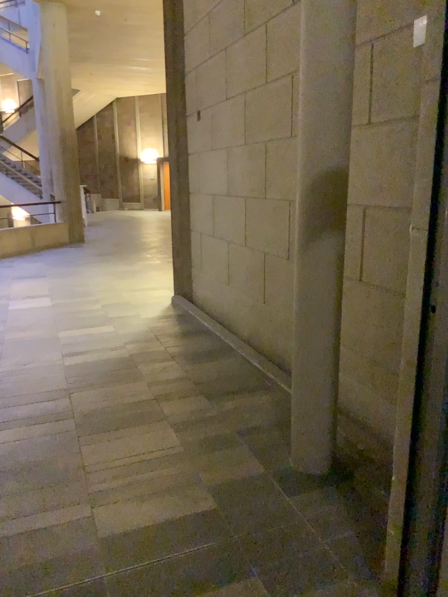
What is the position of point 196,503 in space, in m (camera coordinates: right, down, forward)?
(-0.12, 0.91, 2.14)

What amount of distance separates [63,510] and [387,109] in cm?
230

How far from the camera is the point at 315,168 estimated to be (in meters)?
2.05

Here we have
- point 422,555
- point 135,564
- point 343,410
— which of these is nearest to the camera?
point 422,555

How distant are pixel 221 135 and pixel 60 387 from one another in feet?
8.10

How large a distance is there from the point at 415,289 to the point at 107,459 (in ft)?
5.83

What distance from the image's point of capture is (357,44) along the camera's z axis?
7.53 feet

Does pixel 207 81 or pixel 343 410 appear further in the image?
pixel 207 81

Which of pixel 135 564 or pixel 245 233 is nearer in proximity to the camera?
pixel 135 564

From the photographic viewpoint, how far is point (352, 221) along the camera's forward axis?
2.60m

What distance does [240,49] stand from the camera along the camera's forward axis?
3805mm

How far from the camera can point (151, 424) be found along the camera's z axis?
2.85m

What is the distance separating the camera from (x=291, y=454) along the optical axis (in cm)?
237

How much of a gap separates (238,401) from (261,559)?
1351 millimetres

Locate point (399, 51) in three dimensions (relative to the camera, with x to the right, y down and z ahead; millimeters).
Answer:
(798, -1092, 2254)

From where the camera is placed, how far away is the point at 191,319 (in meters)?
4.93

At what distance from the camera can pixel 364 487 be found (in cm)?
219

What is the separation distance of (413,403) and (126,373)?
8.14ft

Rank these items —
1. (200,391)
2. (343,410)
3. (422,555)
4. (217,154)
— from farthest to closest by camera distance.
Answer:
1. (217,154)
2. (200,391)
3. (343,410)
4. (422,555)

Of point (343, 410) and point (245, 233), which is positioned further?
point (245, 233)

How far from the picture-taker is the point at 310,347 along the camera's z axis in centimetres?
222

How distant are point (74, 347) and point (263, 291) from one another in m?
1.66

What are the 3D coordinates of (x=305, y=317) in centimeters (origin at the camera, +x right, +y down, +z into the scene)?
(37, 11, 220)
